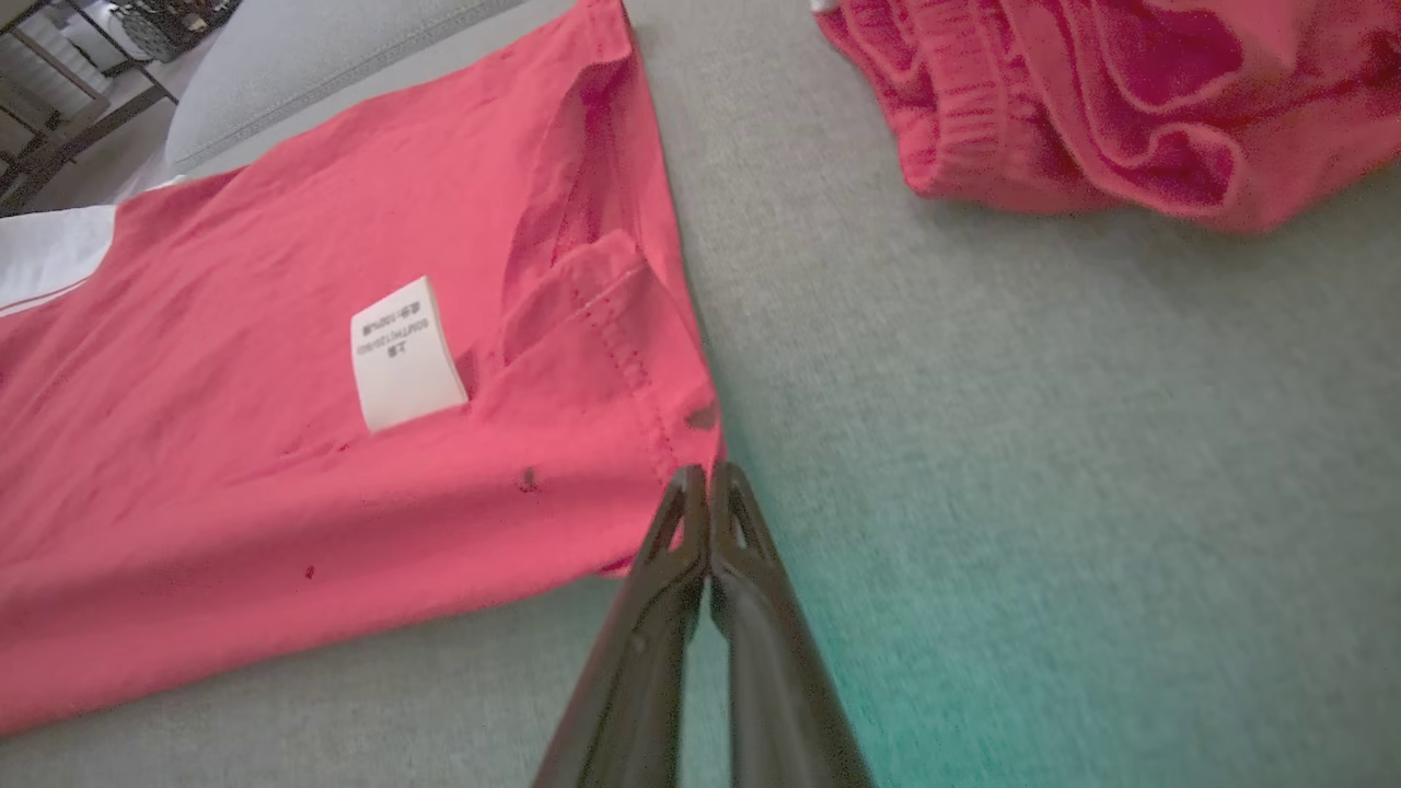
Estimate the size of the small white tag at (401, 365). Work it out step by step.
Actual span ≈ 2.9 cm
Endpoints: (380, 301), (418, 416)
Apparent span = √((418 − 380)² + (416 − 301)²) = 121 px
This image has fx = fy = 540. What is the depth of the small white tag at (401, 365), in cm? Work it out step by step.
Distance = focal length × actual span ÷ apparent span = 540 × 2.9 ÷ 121 = 12.9 cm
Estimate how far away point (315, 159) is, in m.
0.24
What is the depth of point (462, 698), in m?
0.13
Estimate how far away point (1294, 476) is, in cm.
10.6
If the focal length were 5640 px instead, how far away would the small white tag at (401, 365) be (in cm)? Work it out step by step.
Distance = focal length × actual span ÷ apparent span = 5640 × 2.9 ÷ 121 = 135.2 cm
